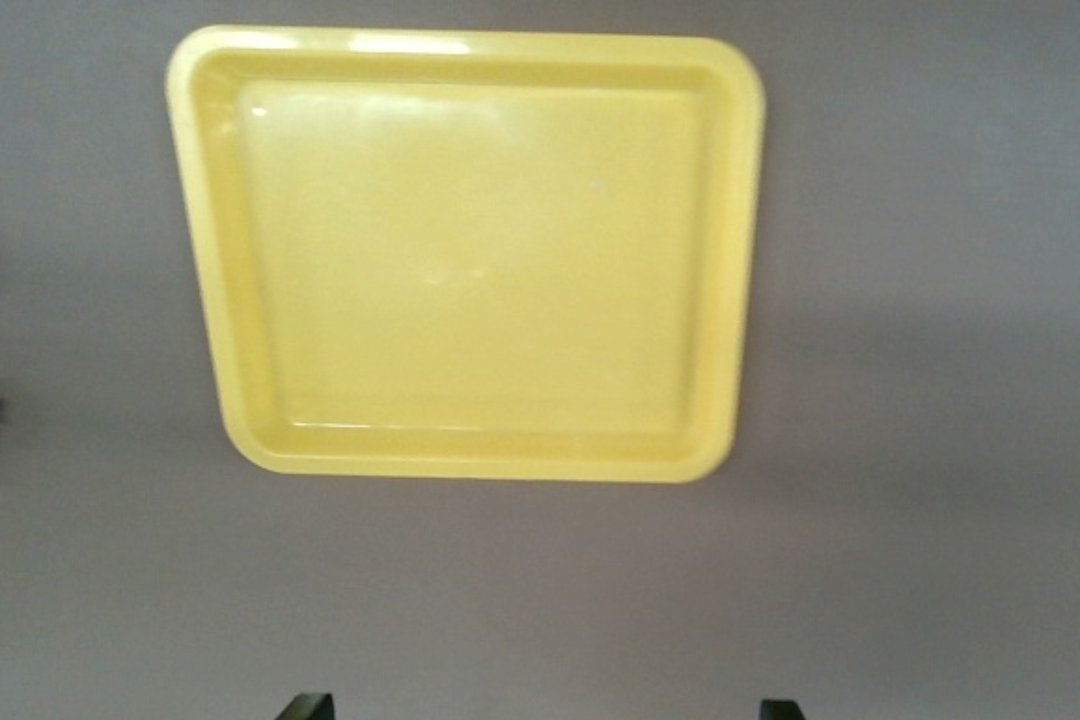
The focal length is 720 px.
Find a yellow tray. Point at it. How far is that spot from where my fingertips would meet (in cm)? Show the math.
Where the fingertips would meet: pixel (554, 713), depth ≈ 16.4 cm
Yellow tray: pixel (474, 241), depth ≈ 45.7 cm
Ahead = object depth - fingertip depth = 45.7 - 16.4 = 29.3 cm
Right of the fingertips ≈ -7.0 cm
Down from the fingertips ≈ -19.2 cm
Distance = √(ahead² + right² + down²) = √(29.3² + (-7.0)² + (-19.2)²) = 35.7 cm
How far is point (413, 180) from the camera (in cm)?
44.4
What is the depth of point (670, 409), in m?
0.498
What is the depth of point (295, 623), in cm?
55.9
